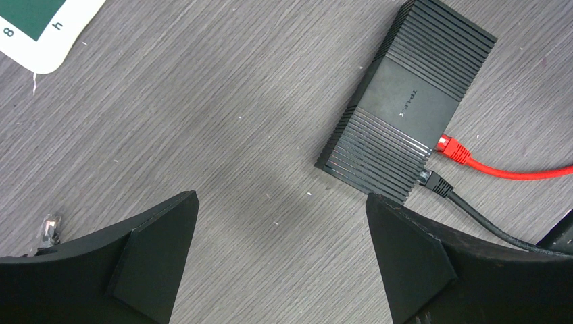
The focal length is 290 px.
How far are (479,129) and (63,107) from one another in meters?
0.318

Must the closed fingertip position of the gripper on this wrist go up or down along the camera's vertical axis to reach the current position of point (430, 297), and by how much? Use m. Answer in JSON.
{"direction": "down", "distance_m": 0.021}

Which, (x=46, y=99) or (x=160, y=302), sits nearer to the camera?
(x=160, y=302)

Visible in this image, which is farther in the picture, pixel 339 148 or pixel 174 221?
pixel 339 148

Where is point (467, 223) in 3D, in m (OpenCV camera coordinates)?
(0.151, 0.051, 0.241)

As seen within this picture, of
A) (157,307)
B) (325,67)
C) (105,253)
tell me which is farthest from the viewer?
(325,67)

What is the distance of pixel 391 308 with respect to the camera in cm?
11.6

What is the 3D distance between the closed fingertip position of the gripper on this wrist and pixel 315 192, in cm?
8.3

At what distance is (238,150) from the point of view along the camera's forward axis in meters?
0.220

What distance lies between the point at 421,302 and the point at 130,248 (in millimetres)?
90

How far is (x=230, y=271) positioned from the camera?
0.751 ft

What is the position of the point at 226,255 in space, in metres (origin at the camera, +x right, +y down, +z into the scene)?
(-0.047, 0.072, 0.227)

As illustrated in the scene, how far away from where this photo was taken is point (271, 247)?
0.753 feet

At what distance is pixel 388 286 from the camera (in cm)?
11.9

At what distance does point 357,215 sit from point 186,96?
0.523ft

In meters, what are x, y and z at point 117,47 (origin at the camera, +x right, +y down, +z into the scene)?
(-0.121, -0.082, 0.207)

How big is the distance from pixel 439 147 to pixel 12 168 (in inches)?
12.29

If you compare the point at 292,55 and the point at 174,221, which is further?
the point at 292,55

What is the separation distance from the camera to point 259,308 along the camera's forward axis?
23.4cm

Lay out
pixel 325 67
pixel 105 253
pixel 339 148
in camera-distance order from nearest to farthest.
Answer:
pixel 105 253
pixel 339 148
pixel 325 67

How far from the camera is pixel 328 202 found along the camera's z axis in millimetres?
230

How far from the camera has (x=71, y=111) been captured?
0.684ft

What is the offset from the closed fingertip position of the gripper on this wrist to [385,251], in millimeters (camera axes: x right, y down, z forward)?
(45, 19, -28)

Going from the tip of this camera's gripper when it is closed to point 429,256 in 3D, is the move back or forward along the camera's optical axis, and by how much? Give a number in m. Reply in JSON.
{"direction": "back", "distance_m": 0.065}

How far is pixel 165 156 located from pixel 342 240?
151mm

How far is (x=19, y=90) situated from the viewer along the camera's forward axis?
20.4 cm

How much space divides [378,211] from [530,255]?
0.211 ft
